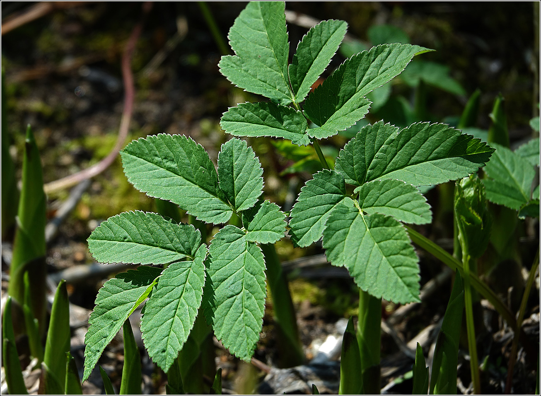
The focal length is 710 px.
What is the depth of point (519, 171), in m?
0.28
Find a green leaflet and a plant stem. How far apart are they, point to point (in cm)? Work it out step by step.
Green leaflet: at (410, 154), depth: about 22.0 cm
Plant stem: at (283, 310), depth: about 28.3 cm
Difference in the image plane: about 7.0 cm
Depth difference = 28.3 - 22.0 = 6.3 cm
Straight-line distance = sqrt(difference in the image plane^2 + depth difference^2) = sqrt(7.0^2 + 6.3^2) = 9.4 cm
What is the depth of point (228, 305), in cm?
21.1
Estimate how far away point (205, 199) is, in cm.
22.8
